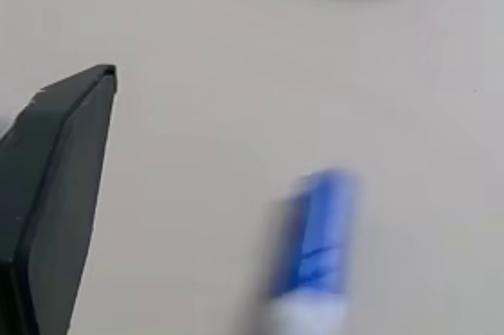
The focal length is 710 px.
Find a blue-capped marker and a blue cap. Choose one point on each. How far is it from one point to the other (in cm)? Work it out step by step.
Blue-capped marker: pixel (308, 298), depth ≈ 18.5 cm
Blue cap: pixel (323, 211), depth ≈ 19.6 cm
Difference across the image ≈ 2.1 cm
Depth difference = 19.6 − 18.5 = 1.1 cm
Distance = √(difference across the image² + depth difference²) = √(2.1² + 1.1²) = 2.4 cm
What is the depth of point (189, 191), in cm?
20.2
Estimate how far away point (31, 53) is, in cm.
22.6
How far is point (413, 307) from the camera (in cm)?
18.6
